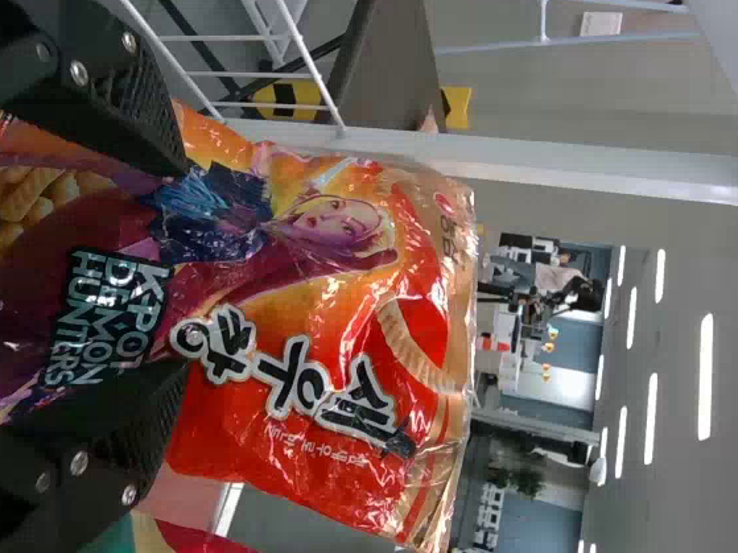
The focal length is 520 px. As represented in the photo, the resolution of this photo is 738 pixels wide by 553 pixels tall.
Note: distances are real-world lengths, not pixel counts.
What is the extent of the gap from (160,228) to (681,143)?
1712mm

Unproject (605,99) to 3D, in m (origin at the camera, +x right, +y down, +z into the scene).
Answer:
(0.718, -0.539, 1.548)

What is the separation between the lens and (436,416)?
0.181 m

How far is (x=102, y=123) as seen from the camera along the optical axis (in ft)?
0.414

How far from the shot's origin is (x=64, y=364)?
16.7cm

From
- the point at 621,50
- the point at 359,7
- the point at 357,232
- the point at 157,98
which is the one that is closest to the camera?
the point at 157,98

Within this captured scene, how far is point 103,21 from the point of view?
119 millimetres

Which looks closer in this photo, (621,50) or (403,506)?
(403,506)

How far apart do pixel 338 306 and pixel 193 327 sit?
0.050 m

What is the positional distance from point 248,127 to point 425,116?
1.145 m

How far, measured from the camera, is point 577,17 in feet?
5.012

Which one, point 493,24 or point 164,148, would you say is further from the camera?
point 493,24

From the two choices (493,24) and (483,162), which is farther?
(493,24)

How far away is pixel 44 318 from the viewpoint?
162mm

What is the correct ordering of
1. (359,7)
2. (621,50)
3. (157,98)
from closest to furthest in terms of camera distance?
1. (157,98)
2. (359,7)
3. (621,50)

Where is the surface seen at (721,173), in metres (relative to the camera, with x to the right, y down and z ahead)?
(0.146, -0.043, 0.211)

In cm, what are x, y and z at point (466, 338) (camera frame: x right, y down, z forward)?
(3.7, 2.4, 20.0)

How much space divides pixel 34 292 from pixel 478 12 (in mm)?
1726

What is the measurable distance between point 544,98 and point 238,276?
166.5 cm

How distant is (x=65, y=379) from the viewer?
0.550 ft

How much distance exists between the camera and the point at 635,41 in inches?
57.21

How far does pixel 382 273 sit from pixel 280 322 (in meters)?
0.040

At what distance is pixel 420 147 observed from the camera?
251 millimetres
